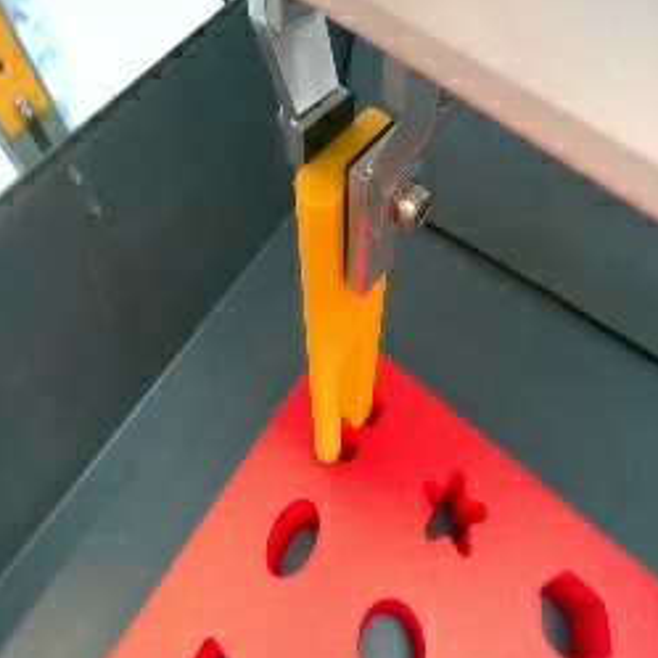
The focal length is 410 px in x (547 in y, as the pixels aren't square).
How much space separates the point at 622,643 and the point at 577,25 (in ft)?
0.782

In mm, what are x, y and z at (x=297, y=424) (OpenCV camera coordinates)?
(-21, 47, 273)

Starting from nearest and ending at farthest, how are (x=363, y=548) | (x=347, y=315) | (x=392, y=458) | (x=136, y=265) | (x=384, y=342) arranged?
(x=347, y=315), (x=363, y=548), (x=392, y=458), (x=136, y=265), (x=384, y=342)

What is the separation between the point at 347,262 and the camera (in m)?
0.144

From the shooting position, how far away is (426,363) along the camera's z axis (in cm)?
34.1

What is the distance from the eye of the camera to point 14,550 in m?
0.293

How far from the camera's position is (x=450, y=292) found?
0.370 meters

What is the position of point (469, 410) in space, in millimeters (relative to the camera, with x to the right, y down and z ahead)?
(108, 48, 320)

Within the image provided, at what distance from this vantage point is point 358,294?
151mm

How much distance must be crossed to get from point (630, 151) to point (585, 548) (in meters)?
0.221

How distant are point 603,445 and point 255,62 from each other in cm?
35.5

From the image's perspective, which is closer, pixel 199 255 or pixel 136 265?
pixel 136 265

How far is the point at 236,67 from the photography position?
0.337m

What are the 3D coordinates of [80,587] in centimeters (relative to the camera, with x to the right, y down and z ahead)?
(-17.4, 13.7, 28.3)

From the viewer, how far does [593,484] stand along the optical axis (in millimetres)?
290

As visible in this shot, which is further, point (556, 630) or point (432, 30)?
point (556, 630)

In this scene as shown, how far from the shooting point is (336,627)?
0.219 metres

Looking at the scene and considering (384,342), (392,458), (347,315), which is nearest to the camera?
(347,315)

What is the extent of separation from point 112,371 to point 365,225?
0.268m

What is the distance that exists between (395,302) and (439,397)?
78 millimetres

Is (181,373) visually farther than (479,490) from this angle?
Yes

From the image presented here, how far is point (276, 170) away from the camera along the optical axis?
39.6 cm
